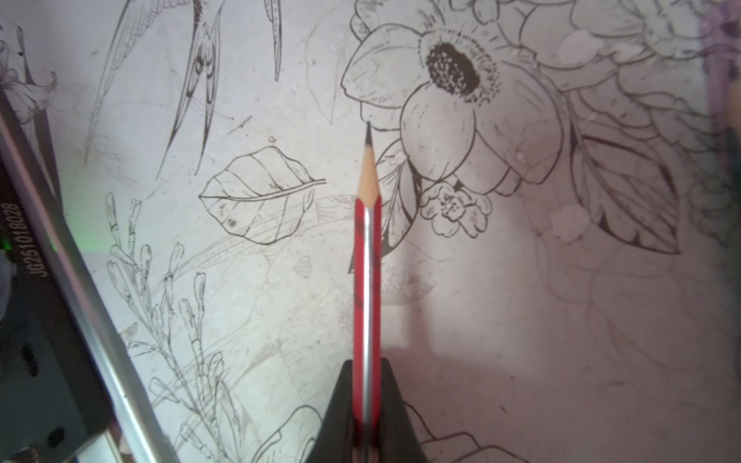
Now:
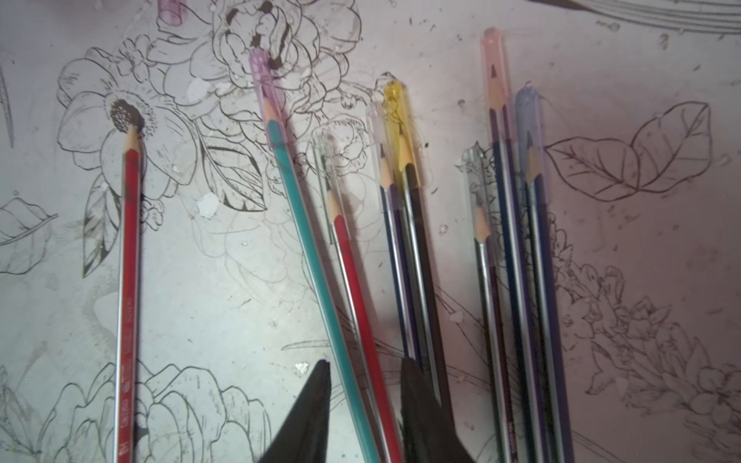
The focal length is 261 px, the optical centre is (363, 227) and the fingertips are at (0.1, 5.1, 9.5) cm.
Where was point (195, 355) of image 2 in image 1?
[508, 433]
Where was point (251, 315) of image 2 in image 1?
[621, 406]
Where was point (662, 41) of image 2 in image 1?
out of view
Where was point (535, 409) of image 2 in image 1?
out of view
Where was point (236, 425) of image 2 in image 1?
out of view
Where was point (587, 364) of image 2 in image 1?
out of view
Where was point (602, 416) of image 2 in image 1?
out of view
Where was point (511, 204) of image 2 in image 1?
out of view
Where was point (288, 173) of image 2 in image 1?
out of view
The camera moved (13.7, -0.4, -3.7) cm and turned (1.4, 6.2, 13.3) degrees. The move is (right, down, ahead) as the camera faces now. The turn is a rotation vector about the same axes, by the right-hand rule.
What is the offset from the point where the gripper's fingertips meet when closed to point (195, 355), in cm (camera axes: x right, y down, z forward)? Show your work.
Match in image 1: (508, 433)
Lens distortion: small
Corrected for the turn = (508, 433) rotated by (-1.4, -6.2, -13.3) degrees = (517, 396)
Disparity in x = 517 - 195 = 322 px
Pixels from centre = 517 - 363 = 154 px
Depth = (focal length * move right - pixels from centre * move ahead) / disparity = (261 * 13.7 - 154 * (-3.7)) / 322 = (3575.7 - (-569.8)) / 322 = 4145.5 / 322 = 12.9 cm
Right of the camera ≈ -8.4 cm
Down from the camera ≈ 5.9 cm
From the fingertips = (right, down, depth) - fingertips = (-8.4, 5.9, 12.9) - (0.1, 5.1, 9.5) = (-8.5, 0.8, 3.4) cm
Would the fingertips close on that exact spot? no
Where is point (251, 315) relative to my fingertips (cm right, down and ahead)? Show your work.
Match in image 1: (621, 406)
Lens distortion: small
Corrected for the turn = (621, 406) rotated by (-1.4, -6.2, -13.3) degrees = (604, 341)
Disparity in x = 604 - 251 = 353 px
Pixels from centre = 604 - 363 = 241 px
Depth = (focal length * move right - pixels from centre * move ahead) / disparity = (261 * 13.7 - 241 * (-3.7)) / 353 = (3575.7 - (-891.7)) / 353 = 4467.4 / 353 = 12.7 cm
Right of the camera ≈ -5.5 cm
Down from the camera ≈ 4.0 cm
From the fingertips = (right, down, depth) - fingertips = (-5.5, 4.0, 12.7) - (0.1, 5.1, 9.5) = (-5.6, -1.1, 3.2) cm
Would the fingertips close on that exact spot? no
